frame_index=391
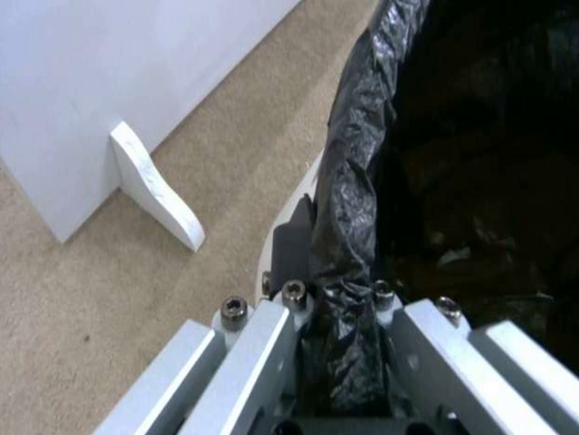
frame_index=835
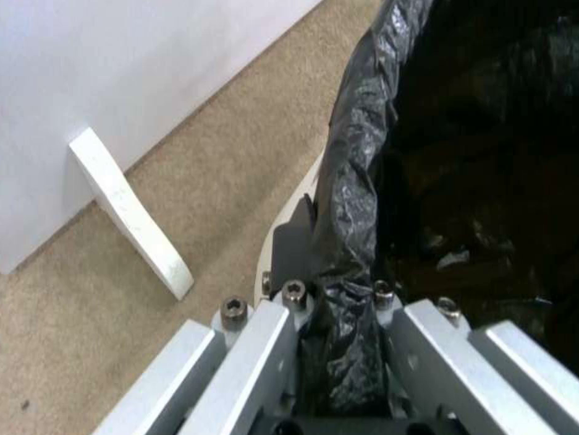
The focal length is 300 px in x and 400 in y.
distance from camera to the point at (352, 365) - 0.079 meters.
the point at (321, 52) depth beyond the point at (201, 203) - 0.133 meters.
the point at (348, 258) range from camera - 0.085 meters.
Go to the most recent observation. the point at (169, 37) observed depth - 0.304 meters.
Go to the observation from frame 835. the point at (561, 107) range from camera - 0.181 meters.
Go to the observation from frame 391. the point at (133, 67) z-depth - 0.361 meters.
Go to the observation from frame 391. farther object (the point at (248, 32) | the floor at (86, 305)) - The point at (248, 32).
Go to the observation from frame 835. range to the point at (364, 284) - 0.084 meters.
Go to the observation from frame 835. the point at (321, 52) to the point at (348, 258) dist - 0.499 meters.
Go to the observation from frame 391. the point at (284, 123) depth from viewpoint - 0.588 meters.
